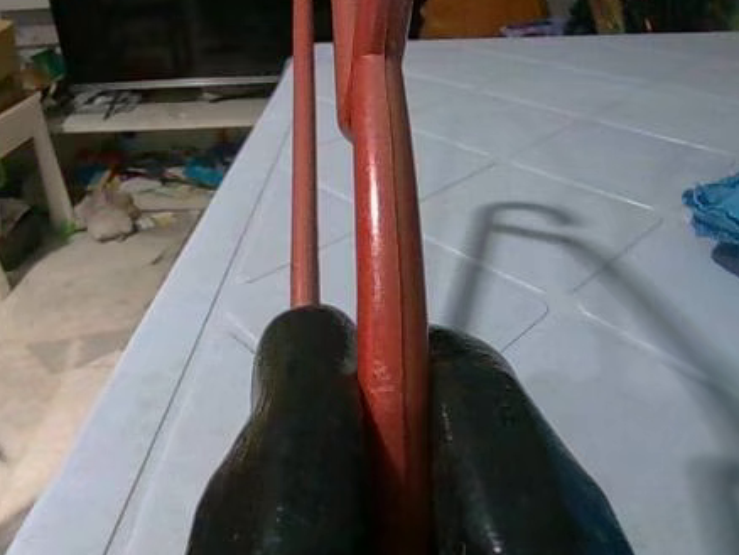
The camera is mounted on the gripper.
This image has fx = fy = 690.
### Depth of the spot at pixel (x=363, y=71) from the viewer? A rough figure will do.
0.10m.

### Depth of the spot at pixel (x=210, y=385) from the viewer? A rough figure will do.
0.23m.

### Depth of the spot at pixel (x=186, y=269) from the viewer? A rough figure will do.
0.31m.

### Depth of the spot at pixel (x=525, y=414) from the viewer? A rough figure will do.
0.07m.

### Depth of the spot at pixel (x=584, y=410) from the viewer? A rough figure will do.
0.22m.

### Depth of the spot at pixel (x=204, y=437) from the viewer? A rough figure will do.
0.21m.

